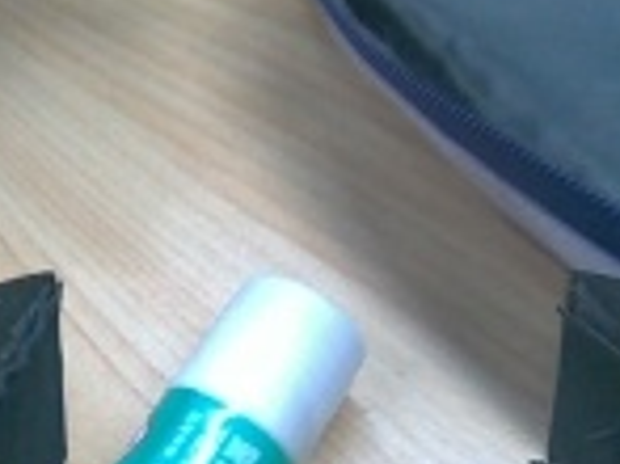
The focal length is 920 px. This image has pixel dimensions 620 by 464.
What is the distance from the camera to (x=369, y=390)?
6.62 inches

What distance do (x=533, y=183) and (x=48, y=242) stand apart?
0.104m

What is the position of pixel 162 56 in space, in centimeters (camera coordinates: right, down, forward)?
(-3.8, -4.5, 23.6)

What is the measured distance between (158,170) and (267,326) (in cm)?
7.0

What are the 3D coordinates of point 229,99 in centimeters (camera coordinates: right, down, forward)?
(-2.0, -3.2, 22.4)

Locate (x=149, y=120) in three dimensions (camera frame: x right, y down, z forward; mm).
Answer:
(-39, -27, 221)

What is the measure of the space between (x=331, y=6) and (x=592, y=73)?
6.4 centimetres

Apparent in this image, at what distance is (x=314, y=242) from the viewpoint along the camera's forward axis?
19.2 cm

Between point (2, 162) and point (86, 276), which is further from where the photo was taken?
point (2, 162)

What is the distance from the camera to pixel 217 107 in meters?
0.222

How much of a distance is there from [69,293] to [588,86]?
0.120 metres

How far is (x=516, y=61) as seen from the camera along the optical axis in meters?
0.212

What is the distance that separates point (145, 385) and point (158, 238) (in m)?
0.037

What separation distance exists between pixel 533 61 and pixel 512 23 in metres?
0.014

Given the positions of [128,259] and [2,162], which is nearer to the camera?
[128,259]

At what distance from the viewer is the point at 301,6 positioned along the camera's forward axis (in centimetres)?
24.7

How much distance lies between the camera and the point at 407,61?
209 millimetres

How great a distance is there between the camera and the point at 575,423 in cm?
9.6

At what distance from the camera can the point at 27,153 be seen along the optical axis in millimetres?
216

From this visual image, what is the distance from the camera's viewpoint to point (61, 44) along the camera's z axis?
0.243 meters
